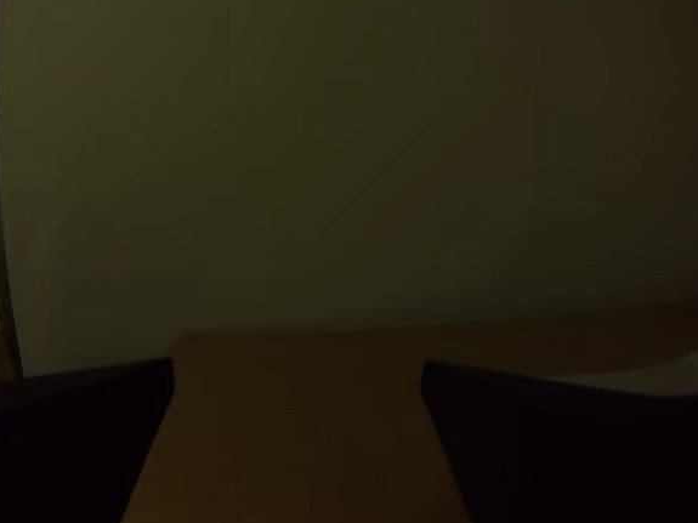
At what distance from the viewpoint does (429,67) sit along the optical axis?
1.739 ft

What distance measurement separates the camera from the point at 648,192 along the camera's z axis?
583 mm

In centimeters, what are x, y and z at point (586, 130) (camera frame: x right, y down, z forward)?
(37.8, -20.1, 55.9)

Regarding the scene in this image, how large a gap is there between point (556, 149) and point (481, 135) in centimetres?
12.8

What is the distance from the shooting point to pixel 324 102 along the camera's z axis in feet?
1.754

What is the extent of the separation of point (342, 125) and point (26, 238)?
1.805 ft

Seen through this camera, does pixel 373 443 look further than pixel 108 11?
No

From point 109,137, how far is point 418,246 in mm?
478

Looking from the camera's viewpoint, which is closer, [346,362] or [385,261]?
[346,362]

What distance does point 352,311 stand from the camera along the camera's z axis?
1.985 ft

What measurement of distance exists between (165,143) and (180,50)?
13.9cm

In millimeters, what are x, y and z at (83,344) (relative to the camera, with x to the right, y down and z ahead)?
(-445, 142, 598)

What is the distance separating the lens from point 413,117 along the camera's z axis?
0.546m

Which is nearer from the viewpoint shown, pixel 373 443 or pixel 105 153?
pixel 373 443

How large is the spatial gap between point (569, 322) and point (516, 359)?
16.2 cm

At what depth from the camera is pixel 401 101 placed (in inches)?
21.24

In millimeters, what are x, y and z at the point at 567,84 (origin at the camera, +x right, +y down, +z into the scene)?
(343, -268, 541)

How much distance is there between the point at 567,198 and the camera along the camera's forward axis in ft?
1.908

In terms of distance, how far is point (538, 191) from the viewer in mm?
578

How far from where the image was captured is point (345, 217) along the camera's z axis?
1.884ft

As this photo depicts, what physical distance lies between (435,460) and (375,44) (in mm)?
502
